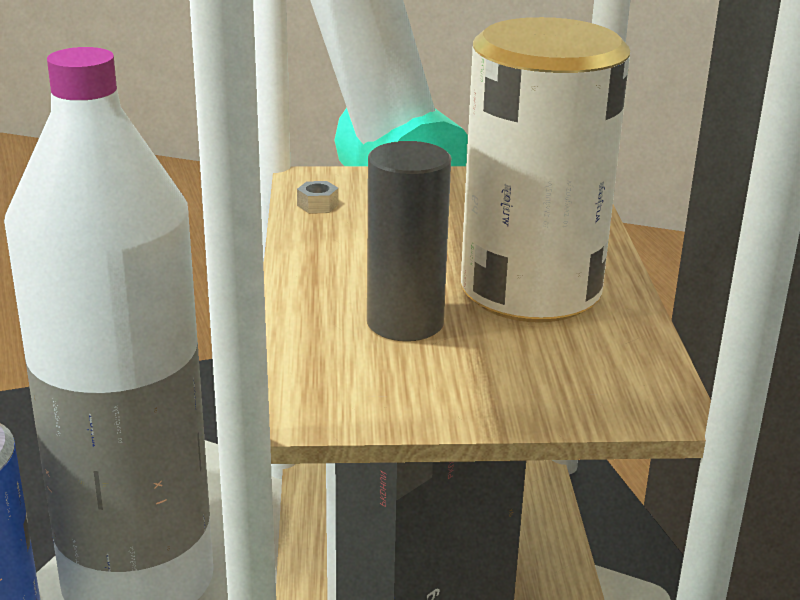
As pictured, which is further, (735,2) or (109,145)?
(735,2)

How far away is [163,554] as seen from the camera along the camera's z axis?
2.138 feet

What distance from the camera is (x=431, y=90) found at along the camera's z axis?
288.5cm

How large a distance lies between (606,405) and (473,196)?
0.111 m

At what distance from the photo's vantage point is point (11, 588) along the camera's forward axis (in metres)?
0.628

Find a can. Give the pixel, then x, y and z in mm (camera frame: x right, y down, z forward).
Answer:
(541, 165), at (59, -56, 499)

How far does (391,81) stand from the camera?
740 mm

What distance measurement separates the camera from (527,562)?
0.708 m

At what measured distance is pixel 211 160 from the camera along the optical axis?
1.272ft

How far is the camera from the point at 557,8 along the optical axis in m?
2.703

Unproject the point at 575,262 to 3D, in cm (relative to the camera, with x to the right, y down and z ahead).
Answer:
(7.6, -1.6, 52.4)

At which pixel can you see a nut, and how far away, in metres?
(317,197), 0.631 metres

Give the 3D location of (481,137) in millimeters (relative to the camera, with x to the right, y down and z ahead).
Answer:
(35, -69, 510)

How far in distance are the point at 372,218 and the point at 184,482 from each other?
0.717 feet

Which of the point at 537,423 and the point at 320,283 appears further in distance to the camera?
the point at 320,283

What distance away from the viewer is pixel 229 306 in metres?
0.413

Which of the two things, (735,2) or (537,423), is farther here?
(735,2)

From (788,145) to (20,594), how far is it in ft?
1.498

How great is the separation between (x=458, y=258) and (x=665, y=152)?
2.288 metres
